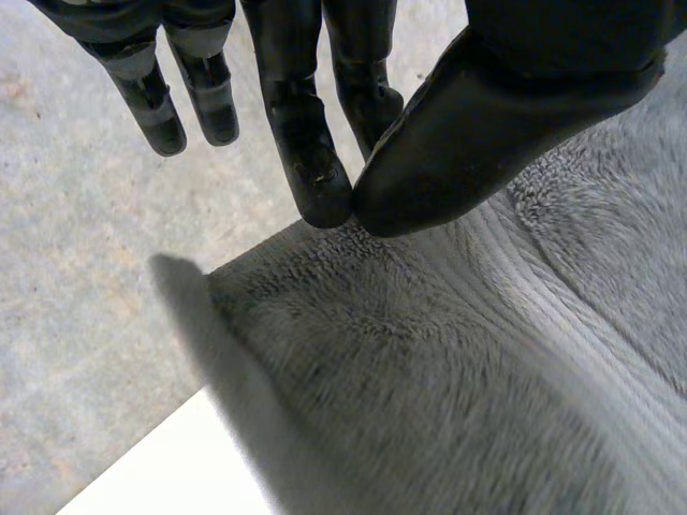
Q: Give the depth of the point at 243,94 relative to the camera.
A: 571 mm
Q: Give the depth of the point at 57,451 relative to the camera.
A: 482 mm
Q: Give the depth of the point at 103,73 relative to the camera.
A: 498 mm
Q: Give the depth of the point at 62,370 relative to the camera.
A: 483 mm
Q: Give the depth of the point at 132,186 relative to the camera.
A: 513 mm
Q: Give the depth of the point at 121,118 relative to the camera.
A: 508 mm
